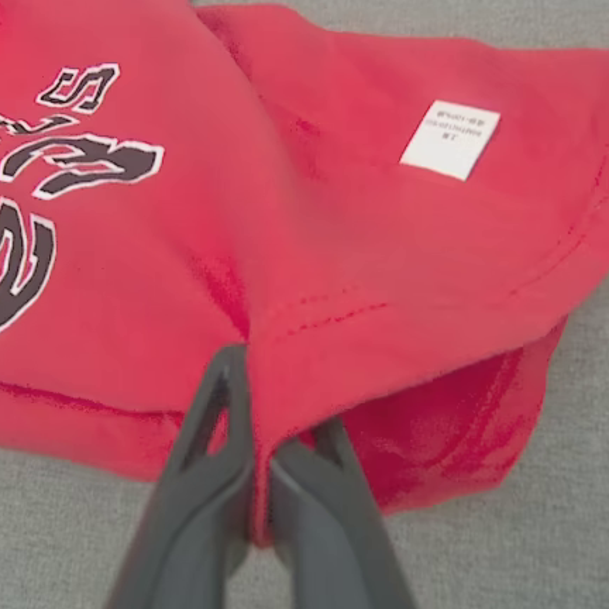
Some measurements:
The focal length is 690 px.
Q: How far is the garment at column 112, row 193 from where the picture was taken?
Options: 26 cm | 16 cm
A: 26 cm
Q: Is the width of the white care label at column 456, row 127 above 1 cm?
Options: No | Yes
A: Yes
